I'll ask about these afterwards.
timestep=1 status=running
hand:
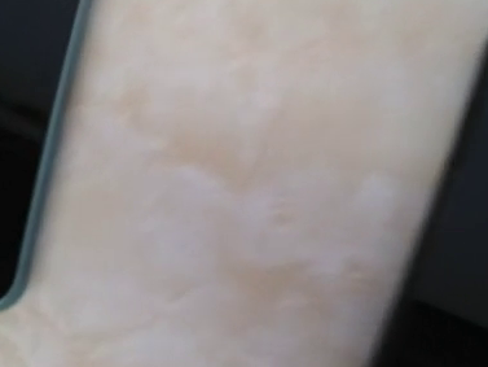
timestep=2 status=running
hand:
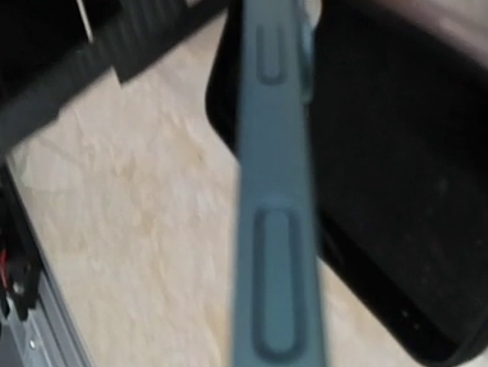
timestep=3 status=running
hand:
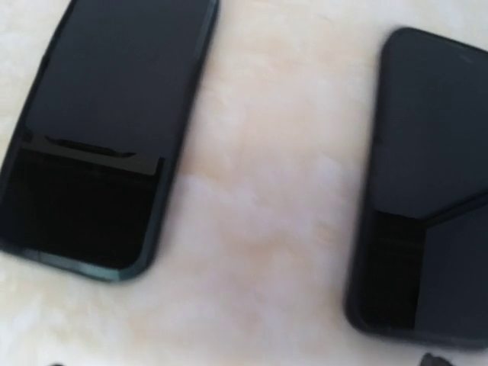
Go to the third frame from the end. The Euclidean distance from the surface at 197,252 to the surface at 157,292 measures 17mm.
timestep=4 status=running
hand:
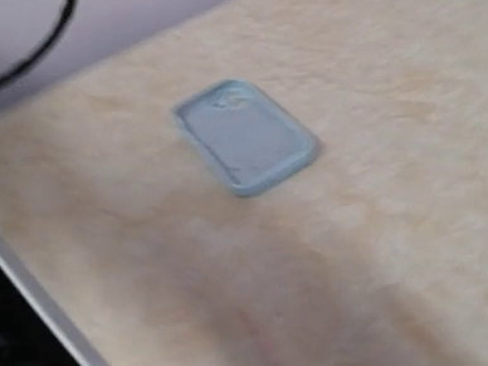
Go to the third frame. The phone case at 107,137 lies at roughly 159mm from the camera.
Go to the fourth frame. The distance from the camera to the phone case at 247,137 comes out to 552mm.
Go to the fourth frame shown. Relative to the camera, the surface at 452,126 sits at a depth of 489mm.
